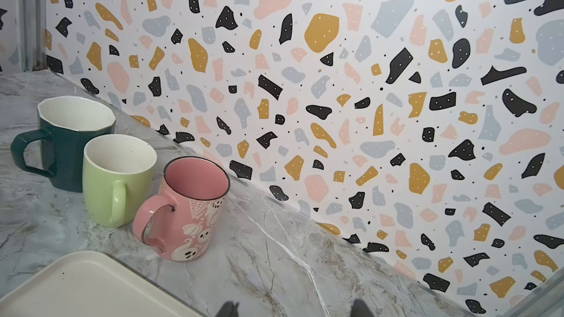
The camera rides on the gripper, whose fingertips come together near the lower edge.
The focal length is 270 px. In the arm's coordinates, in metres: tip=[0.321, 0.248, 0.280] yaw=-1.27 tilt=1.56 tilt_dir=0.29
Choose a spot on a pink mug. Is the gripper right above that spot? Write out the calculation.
Pink mug: pixel (183, 212)
Where the gripper would land: below the image
Offset right in the image ≈ -0.077 m
Offset up in the image ≈ 0.211 m
Image right, in the arm's axes = (cos(yaw), sin(yaw)) = (cos(-1.27), sin(-1.27)) = (0.296, -0.955)
Image up, in the arm's axes = (-sin(yaw), cos(yaw)) = (0.955, 0.296)
Move = offset right · image right + offset up · image up = -0.077 · (0.296, -0.955) + 0.211 · (0.955, 0.296) = (0.179, 0.136) m
Goal = tip + move = (0.321, 0.248) + (0.179, 0.136) = (0.500, 0.384) m
Distance to move = √(0.179² + 0.136²) = 0.225 m
Lined up (within 0.02 m)? 0.225 ≥ 0.02, so no
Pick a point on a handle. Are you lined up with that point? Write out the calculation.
Handle: pixel (155, 202)
Where the gripper would land: below the image
Offset right in the image ≈ -0.106 m
Offset up in the image ≈ 0.196 m
Image right, in the arm's axes = (cos(yaw), sin(yaw)) = (cos(-1.27), sin(-1.27)) = (0.296, -0.955)
Image up, in the arm's axes = (-sin(yaw), cos(yaw)) = (0.955, 0.296)
Move = offset right · image right + offset up · image up = -0.106 · (0.296, -0.955) + 0.196 · (0.955, 0.296) = (0.156, 0.159) m
Goal = tip + move = (0.321, 0.248) + (0.156, 0.159) = (0.477, 0.407) m
Distance to move = √(0.156² + 0.159²) = 0.223 m
Lined up (within 0.02 m)? 0.223 ≥ 0.02, so no
